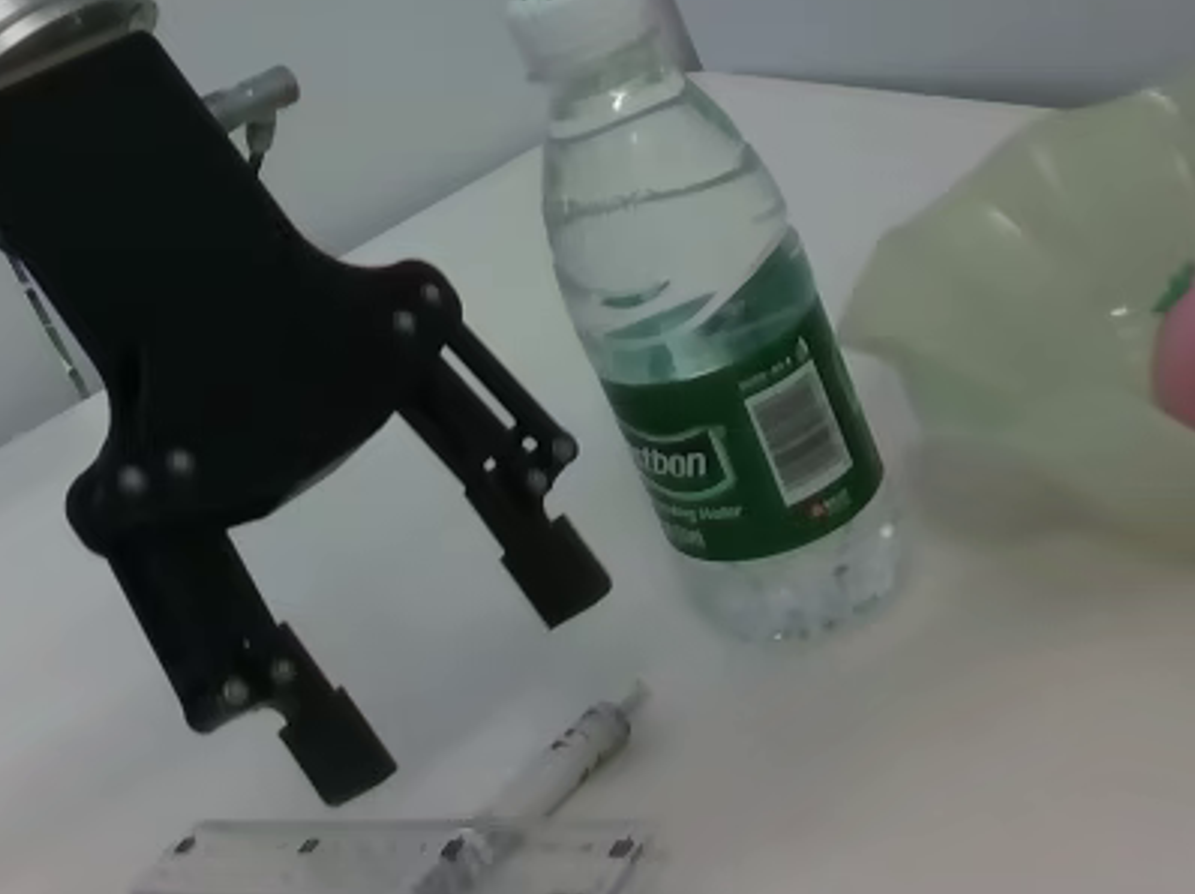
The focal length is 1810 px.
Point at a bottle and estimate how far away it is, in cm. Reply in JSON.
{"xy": [713, 391], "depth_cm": 43.7}
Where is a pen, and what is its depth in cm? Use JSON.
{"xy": [508, 814], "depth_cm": 43.6}
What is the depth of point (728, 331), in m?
0.433
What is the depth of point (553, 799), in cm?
44.0
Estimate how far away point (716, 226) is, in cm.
43.1
